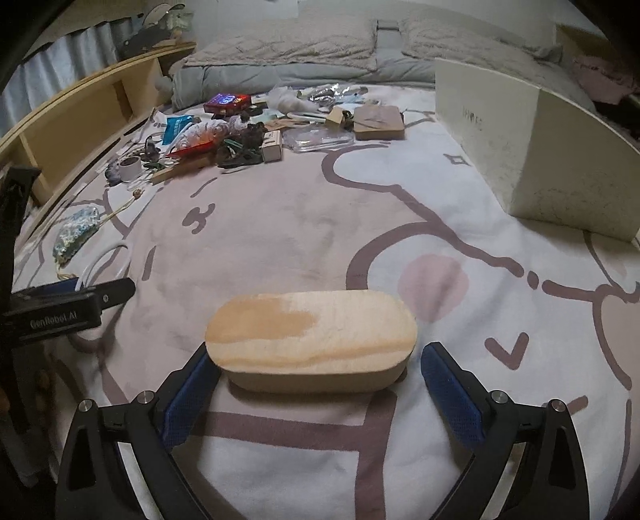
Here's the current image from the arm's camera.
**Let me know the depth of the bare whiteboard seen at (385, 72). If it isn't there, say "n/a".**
n/a

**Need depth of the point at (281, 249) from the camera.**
145 millimetres

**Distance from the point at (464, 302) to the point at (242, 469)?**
129 millimetres

